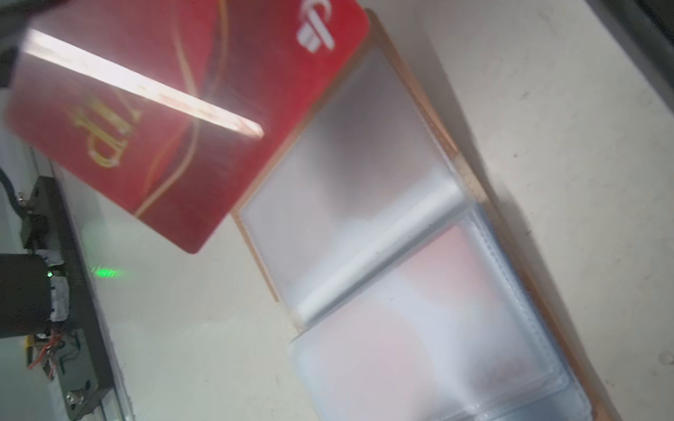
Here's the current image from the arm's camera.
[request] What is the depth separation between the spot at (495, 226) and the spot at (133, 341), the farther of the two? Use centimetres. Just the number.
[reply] 15.4
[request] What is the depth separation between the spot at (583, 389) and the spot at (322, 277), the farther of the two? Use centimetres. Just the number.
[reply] 6.0
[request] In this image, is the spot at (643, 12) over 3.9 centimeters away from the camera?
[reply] Yep.
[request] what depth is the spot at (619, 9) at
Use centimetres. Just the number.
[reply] 9.2
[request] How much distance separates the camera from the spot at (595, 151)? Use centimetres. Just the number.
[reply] 9.8
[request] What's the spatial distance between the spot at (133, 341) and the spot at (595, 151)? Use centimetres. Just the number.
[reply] 29.6
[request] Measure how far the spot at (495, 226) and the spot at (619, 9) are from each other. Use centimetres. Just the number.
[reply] 6.1
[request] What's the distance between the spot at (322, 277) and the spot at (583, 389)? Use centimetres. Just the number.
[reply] 9.8
